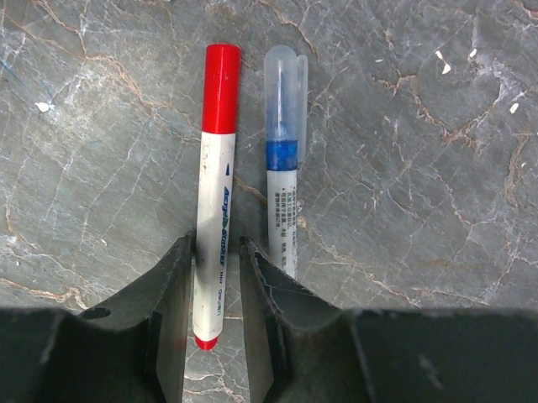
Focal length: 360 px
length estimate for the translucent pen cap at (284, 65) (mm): 32
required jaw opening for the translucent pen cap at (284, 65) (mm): 15
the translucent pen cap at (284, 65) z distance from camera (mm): 125
